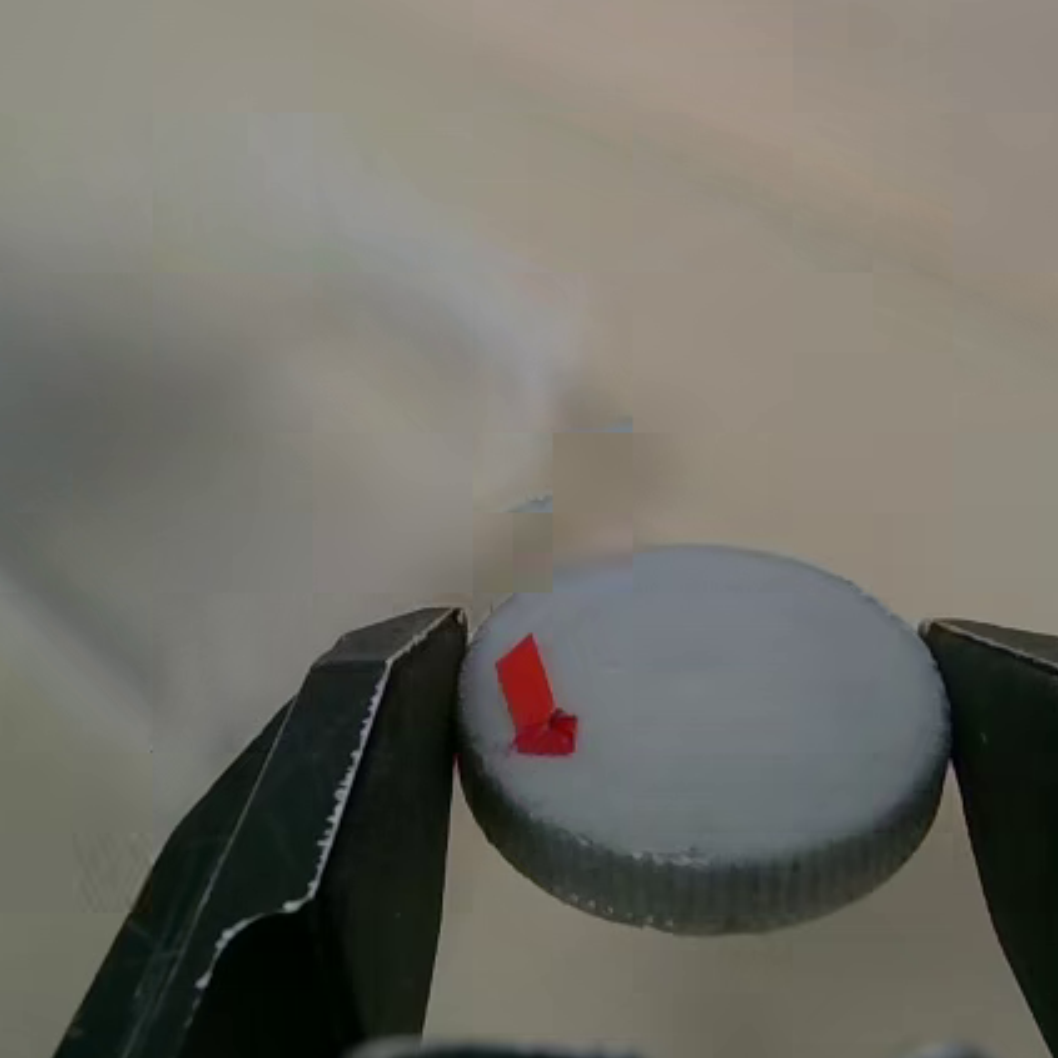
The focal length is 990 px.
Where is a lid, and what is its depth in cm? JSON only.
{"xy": [701, 726], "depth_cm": 8.5}
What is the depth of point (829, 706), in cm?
8.8
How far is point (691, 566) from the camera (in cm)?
10.4
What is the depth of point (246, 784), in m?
0.066
